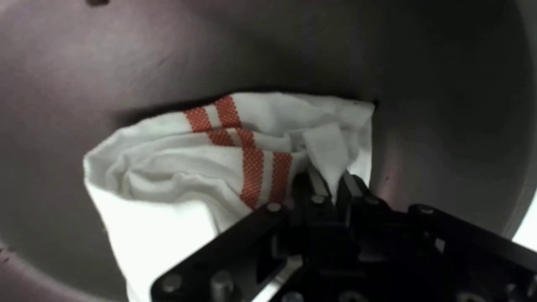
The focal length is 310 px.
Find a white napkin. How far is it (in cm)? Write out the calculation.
Location: (191, 167)
Edge pixels: (106, 230), (345, 100)
Size in pixels = sqrt((345 - 106)^2 + (230 - 100)^2) = 272 px
Physical size: about 13.7 cm
Distance from the camera = focal length * physical size / size in pixels = 310 * 13.7 / 272 = 15.6 cm
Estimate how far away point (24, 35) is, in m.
0.132
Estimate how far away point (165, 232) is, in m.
0.153
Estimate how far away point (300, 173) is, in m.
0.159
